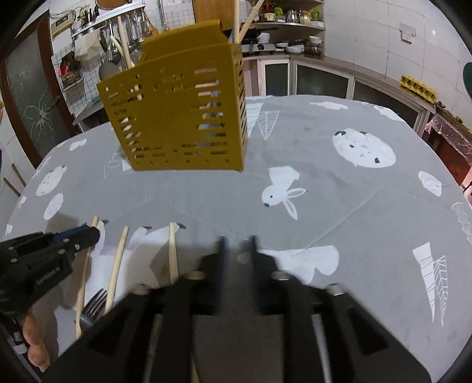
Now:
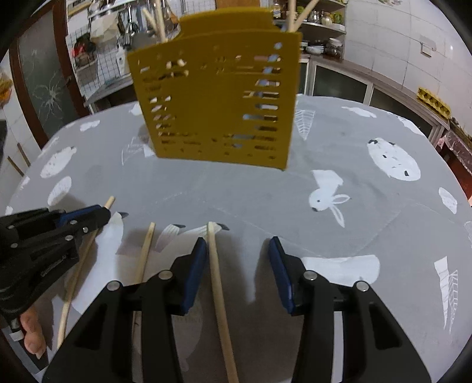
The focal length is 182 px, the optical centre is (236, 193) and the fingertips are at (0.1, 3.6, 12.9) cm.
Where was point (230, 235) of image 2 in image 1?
[187, 233]
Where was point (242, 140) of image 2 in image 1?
[199, 148]
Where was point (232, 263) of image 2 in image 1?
[189, 258]
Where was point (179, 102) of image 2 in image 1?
[144, 121]
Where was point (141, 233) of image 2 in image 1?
[117, 235]
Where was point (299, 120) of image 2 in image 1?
[263, 121]
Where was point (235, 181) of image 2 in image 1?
[195, 185]
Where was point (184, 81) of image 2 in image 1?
[147, 102]
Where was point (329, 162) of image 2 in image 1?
[288, 158]
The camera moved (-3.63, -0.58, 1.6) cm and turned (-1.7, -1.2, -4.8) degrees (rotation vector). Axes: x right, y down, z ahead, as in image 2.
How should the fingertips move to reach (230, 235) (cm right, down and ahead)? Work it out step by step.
Match in image 1: (187, 233)
Lens distortion: small
Without the rotation = (187, 233) rotated by (1.7, 1.2, 4.8) degrees = (188, 223)
Disparity in x = 188 - 230 = -42 px
Pixels from centre = 188 - 236 = -48 px
Depth = (focal length × move right - pixels from centre × move ahead) / disparity = (182 × (-3.63) - (-48) × 1.6) / (-42) = (-660.66 - (-76.8)) / (-42) = -583.86 / (-42) = 13.9 cm
Right of the camera = (x - centre x) × depth / focal length = (230 - 236) × 13.9 / 182 = -0.5 cm
Down from the camera = (y - centre y) × depth / focal length = (235 - 193) × 13.9 / 182 = 3.2 cm
From the fingertips = (right, down, depth) - fingertips = (-0.5, 3.2, 13.9) - (0.1, 3.6, 12.9) = (-0.6, -0.4, 1.0) cm
Would the fingertips close on that exact spot? maybe
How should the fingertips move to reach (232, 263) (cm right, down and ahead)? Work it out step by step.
Match in image 1: (189, 258)
Lens distortion: too large to triangulate
Depth ≈ 12.0 cm
Right of the camera ≈ -0.3 cm
Down from the camera ≈ 4.9 cm
From the fingertips = (right, down, depth) - fingertips = (-0.3, 4.9, 12.0) - (0.1, 3.6, 12.9) = (-0.4, 1.3, -0.9) cm
Would the fingertips close on that exact spot? yes
